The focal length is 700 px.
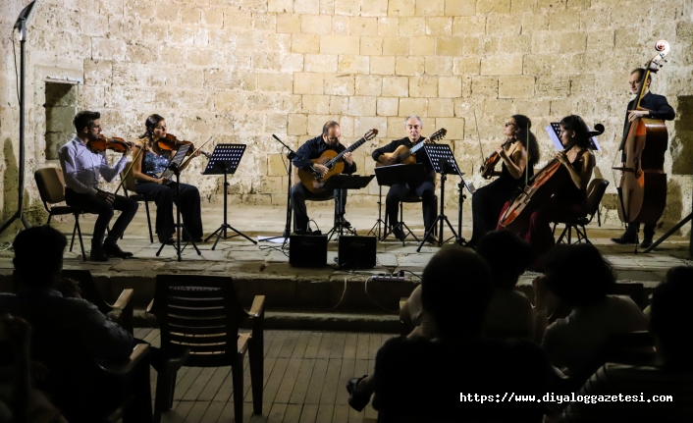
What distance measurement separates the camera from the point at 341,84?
9.38 meters

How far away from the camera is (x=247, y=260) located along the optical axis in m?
5.54

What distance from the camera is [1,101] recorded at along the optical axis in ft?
22.7

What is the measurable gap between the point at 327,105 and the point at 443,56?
1.67 m

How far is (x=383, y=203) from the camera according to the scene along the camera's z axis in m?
9.31

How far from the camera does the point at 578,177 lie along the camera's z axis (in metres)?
5.16

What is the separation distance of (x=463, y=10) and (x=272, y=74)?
2.66 metres

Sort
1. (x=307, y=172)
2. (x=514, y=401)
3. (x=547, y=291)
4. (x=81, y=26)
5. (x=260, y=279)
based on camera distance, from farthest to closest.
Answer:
1. (x=81, y=26)
2. (x=307, y=172)
3. (x=260, y=279)
4. (x=547, y=291)
5. (x=514, y=401)

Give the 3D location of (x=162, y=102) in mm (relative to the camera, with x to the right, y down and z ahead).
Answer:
(-2394, -1417, 9062)

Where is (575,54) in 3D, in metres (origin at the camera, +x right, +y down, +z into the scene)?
(2.83, -1.94, 8.60)

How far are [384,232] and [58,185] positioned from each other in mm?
2998

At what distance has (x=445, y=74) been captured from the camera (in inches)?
364

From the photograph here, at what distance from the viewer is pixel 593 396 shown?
1.83 m

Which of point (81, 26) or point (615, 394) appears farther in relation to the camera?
point (81, 26)

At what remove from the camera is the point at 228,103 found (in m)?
9.30

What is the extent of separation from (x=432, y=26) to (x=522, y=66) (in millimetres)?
1293

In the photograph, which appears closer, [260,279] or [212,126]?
[260,279]

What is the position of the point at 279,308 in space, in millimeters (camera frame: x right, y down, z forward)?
(-480, 694, 4973)

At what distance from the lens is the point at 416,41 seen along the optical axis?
364 inches

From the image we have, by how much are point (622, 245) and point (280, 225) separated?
3505mm

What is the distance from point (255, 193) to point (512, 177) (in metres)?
4.41

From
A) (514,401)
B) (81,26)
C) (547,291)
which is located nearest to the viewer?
(514,401)

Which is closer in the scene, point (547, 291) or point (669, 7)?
point (547, 291)
